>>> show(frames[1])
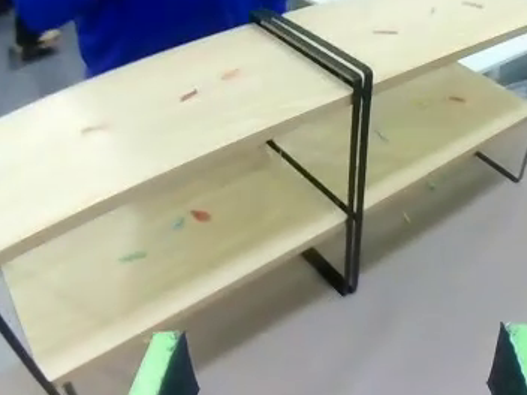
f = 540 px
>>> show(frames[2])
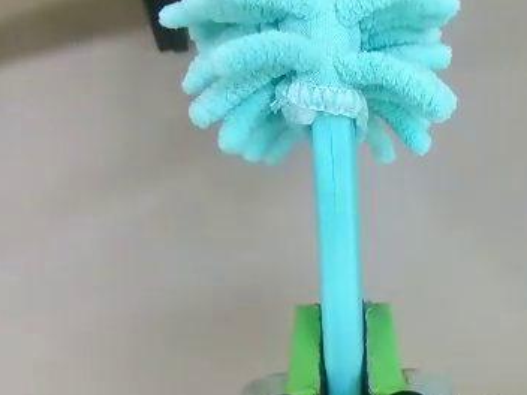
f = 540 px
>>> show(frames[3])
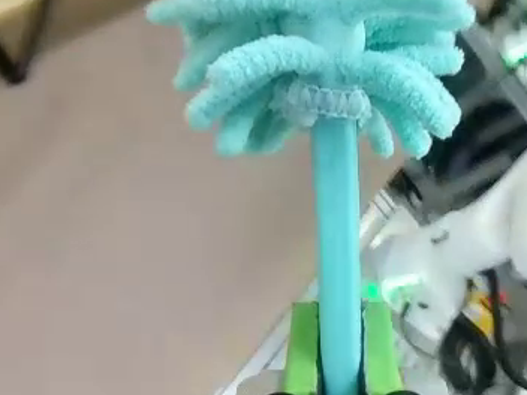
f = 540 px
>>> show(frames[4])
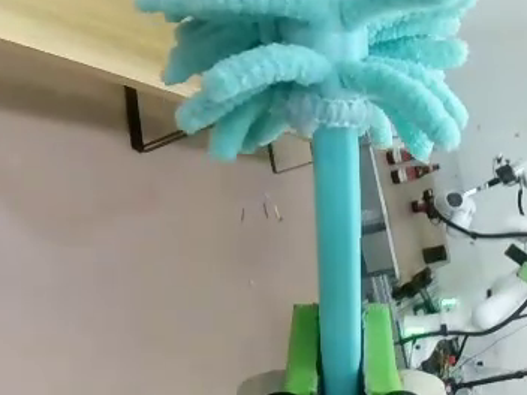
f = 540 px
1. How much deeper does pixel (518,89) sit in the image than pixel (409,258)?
about 107.3 centimetres
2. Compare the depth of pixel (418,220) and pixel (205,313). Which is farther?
pixel (418,220)
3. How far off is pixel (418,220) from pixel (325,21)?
about 242.8 centimetres
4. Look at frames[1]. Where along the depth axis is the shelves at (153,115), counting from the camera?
about 51.5 centimetres
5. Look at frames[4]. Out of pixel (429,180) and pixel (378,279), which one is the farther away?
pixel (429,180)
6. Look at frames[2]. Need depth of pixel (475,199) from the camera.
about 41.1 centimetres
